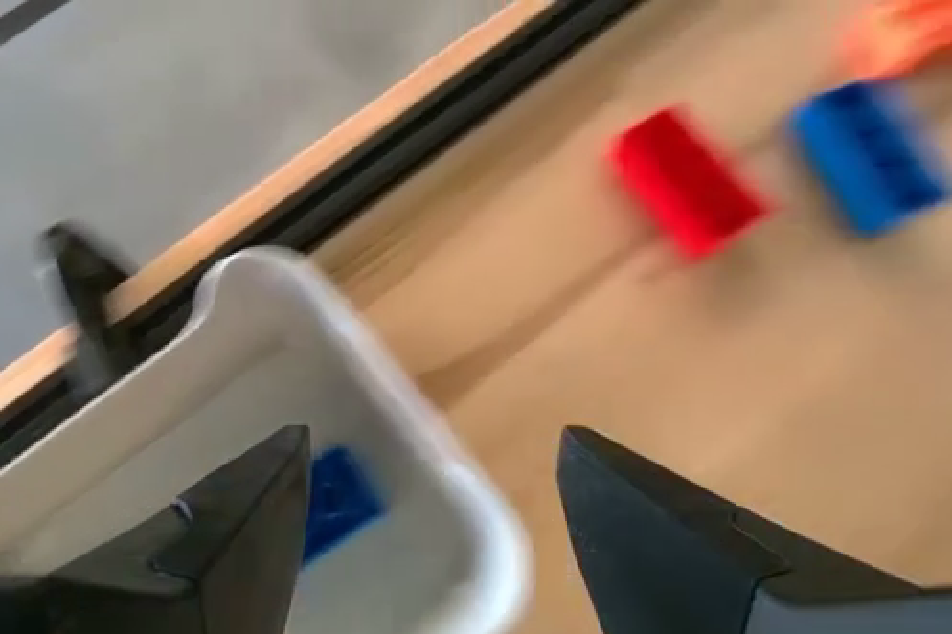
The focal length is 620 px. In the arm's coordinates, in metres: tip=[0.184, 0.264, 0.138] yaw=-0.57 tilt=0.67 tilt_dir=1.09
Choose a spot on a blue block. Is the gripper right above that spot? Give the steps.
Blue block: at (870, 156)
Spot straight below the gripper: (439, 513)
Offset right in the picture ≈ 0.186 m
Offset up in the picture ≈ 0.143 m
Picture right, in the arm's axes = (cos(yaw), sin(yaw)) = (cos(-0.57), sin(-0.57)) = (0.842, -0.540)
Picture up, in the arm's axes = (-sin(yaw), cos(yaw)) = (0.540, 0.842)
Move = offset right · picture right + offset up · picture up = 0.186 · (0.842, -0.540) + 0.143 · (0.540, 0.842) = (0.234, 0.020) m
New position = tip + move = (0.184, 0.264) + (0.234, 0.020) = (0.418, 0.284) m
Distance to move = √(0.234² + 0.020²) = 0.235 m
Lined up (within 0.02 m)? 0.235 ≥ 0.02, so no
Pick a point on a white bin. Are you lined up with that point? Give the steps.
White bin: at (410, 596)
Spot straight below the gripper: (439, 513)
Offset right in the picture ≈ -0.012 m
Offset up in the picture ≈ -0.031 m
Picture right, in the arm's axes = (cos(yaw), sin(yaw)) = (cos(-0.57), sin(-0.57)) = (0.842, -0.540)
Picture up, in the arm's axes = (-sin(yaw), cos(yaw)) = (0.540, 0.842)
Move = offset right · picture right + offset up · picture up = -0.012 · (0.842, -0.540) + (-0.031) · (0.540, 0.842) = (-0.027, -0.020) m
New position = tip + move = (0.184, 0.264) + (-0.027, -0.020) = (0.157, 0.244) m
Distance to move = √((-0.027)² + (-0.020)²) = 0.034 m
Lined up (within 0.02 m)? 0.034 ≥ 0.02, so no
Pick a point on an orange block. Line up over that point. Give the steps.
Orange block: at (895, 35)
Spot straight below the gripper: (439, 513)
Offset right in the picture ≈ 0.212 m
Offset up in the picture ≈ 0.207 m
Picture right, in the arm's axes = (cos(yaw), sin(yaw)) = (cos(-0.57), sin(-0.57)) = (0.842, -0.540)
Picture up, in the arm's axes = (-sin(yaw), cos(yaw)) = (0.540, 0.842)
Move = offset right · picture right + offset up · picture up = 0.212 · (0.842, -0.540) + 0.207 · (0.540, 0.842) = (0.290, 0.060) m
New position = tip + move = (0.184, 0.264) + (0.290, 0.060) = (0.474, 0.324) m
Distance to move = √(0.290² + 0.060²) = 0.296 m
Already lined up (within 0.02 m)? 0.296 ≥ 0.02, so no
